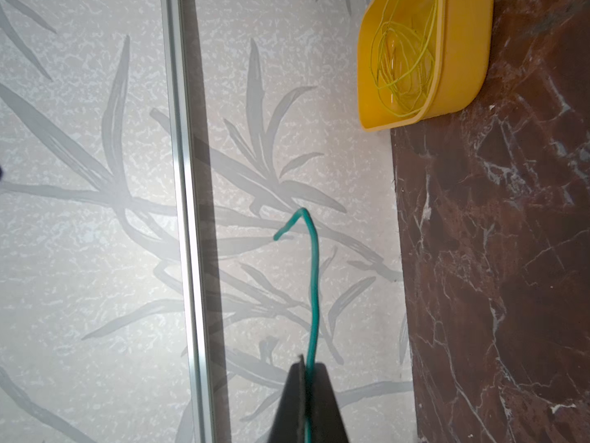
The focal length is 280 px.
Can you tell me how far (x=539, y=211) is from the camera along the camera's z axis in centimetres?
22.6

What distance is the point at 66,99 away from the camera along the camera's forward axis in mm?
524

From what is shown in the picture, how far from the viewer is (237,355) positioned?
0.534 m

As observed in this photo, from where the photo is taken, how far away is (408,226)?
46.4 centimetres

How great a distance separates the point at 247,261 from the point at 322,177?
0.695 feet

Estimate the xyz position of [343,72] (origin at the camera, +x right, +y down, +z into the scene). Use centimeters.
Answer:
(9.9, -28.1, 55.3)

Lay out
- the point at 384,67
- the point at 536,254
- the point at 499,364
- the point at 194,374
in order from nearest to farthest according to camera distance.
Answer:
the point at 536,254 → the point at 499,364 → the point at 384,67 → the point at 194,374

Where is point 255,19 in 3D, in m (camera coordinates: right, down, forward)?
(-0.075, -0.370, 0.546)

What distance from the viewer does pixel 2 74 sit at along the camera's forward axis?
517mm

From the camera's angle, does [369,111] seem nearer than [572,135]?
No

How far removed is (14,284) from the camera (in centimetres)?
51.4

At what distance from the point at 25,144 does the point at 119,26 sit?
0.259 metres

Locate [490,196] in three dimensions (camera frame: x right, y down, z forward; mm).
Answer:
(206, -25, 280)

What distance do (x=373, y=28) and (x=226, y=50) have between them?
0.282 meters

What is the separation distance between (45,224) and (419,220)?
2.123ft

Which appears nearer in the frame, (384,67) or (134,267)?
(384,67)

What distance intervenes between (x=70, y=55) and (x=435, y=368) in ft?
2.638

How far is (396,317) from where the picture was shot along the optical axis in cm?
54.7

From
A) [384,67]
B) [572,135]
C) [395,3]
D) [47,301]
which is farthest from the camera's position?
[47,301]

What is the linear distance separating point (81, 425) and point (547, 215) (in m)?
0.744

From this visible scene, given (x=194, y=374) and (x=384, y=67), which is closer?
(x=384, y=67)

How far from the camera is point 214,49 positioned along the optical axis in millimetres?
541

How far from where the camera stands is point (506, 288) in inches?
10.62
